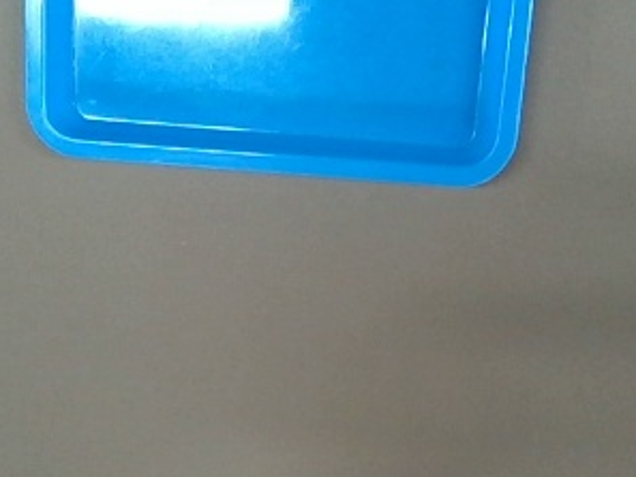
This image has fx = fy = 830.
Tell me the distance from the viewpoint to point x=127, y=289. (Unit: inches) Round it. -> 24 in
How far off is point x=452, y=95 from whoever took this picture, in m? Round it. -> 0.58 m
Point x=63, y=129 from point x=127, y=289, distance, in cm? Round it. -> 13 cm
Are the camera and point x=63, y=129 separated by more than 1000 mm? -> No
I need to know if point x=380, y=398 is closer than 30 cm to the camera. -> No
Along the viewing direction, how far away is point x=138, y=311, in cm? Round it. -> 62 cm
